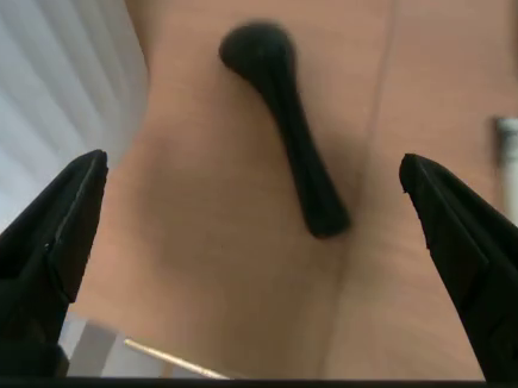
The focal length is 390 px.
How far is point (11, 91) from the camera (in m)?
0.14
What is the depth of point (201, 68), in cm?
28.4
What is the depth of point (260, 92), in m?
0.27
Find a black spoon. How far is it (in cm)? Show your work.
Location: (257, 54)
Endpoints: (243, 25), (347, 227)
Span in pixels = sqrt((347 - 243)^2 + (227 - 25)^2) = 227 px
Physical span ≈ 15.6 cm
Depth = focal length * physical span / span in pixels = 390 * 15.6 / 227 = 26.8 cm
